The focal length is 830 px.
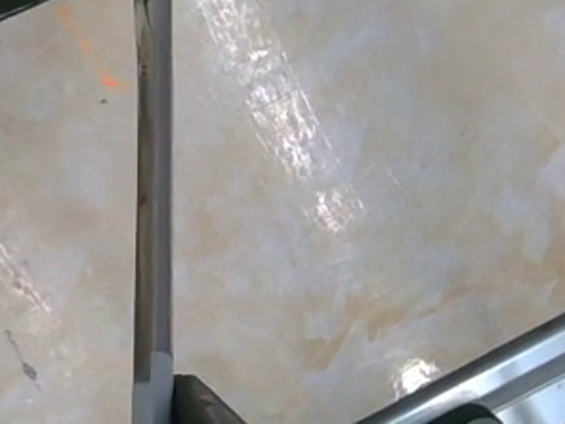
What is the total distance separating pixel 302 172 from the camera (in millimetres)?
287

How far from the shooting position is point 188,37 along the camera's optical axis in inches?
10.31

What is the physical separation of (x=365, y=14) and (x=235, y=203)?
0.234ft

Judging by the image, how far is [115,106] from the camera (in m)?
0.261

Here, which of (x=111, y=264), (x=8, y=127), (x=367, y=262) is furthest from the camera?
(x=367, y=262)

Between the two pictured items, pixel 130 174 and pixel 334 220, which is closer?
pixel 130 174

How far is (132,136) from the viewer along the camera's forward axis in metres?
0.266

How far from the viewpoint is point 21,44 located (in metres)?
0.247

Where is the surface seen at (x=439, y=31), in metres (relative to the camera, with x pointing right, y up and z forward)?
(0.047, 0.057, 0.286)

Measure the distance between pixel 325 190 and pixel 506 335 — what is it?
9.4 centimetres

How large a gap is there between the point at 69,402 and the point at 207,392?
17.6cm

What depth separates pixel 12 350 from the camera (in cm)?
27.5

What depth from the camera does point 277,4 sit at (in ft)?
0.878

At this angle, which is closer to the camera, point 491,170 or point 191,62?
point 191,62

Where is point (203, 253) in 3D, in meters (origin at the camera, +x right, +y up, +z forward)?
(-0.028, -0.014, 0.285)

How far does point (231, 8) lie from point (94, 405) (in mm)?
145

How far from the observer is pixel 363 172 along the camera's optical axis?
11.55 inches

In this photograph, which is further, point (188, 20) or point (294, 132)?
point (294, 132)

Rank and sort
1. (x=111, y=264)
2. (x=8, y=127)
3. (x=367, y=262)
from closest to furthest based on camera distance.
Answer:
(x=8, y=127) < (x=111, y=264) < (x=367, y=262)

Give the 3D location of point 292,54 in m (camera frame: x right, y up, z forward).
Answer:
(0.002, 0.049, 0.274)

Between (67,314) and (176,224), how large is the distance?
0.161 ft

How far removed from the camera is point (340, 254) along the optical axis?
11.82 inches

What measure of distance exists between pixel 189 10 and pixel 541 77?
119mm
